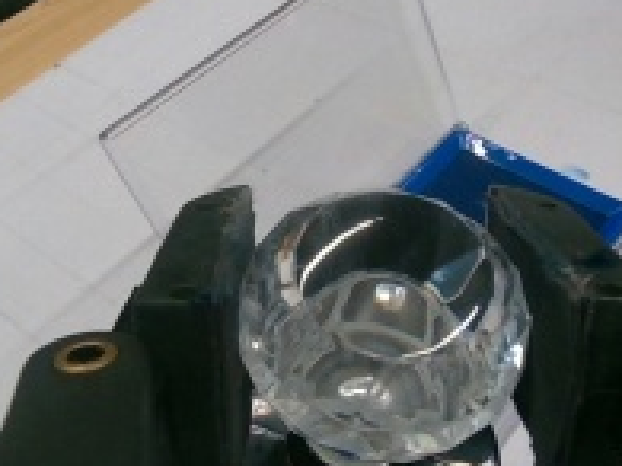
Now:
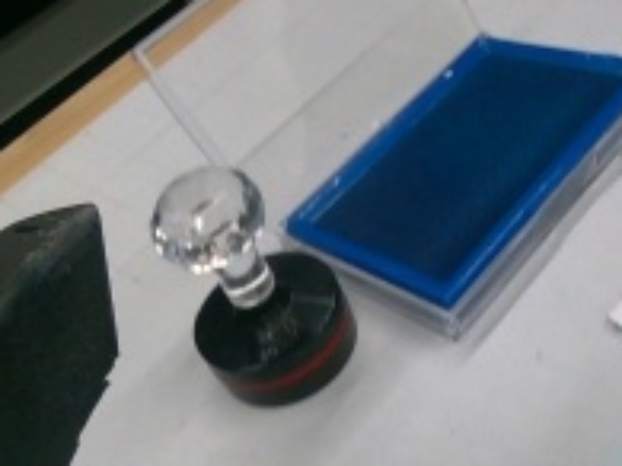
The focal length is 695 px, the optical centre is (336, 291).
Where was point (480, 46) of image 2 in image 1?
[458, 140]
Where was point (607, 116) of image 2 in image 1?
hidden
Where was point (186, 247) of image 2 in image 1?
hidden
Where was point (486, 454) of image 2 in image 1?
out of view
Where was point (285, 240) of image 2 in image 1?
hidden
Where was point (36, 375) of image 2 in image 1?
on the gripper
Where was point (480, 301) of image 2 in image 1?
hidden
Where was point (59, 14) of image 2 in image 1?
out of view
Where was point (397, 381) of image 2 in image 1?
out of view
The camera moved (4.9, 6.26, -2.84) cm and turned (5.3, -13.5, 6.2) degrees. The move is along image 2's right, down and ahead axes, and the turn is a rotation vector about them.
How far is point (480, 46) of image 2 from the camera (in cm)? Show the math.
Match in image 1: (458, 140)
Lens distortion: small
With the camera's turn undone = (458, 140) rotated by (-5.3, 13.5, -6.2) degrees = (618, 176)
Shift in x = 618 - 480 = 138 px
Pixels from centre = 618 - 336 = 282 px
Depth = (focal length × move right - pixels from centre × move ahead) / shift = (695 × 4.9 - 282 × (-2.84)) / 138 = (3405.5 - (-800.88)) / 138 = 4206.38 / 138 = 30.5 cm
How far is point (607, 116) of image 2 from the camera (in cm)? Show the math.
Match in image 1: hidden, so can't triangulate
Depth by eye ≈ 25.2 cm
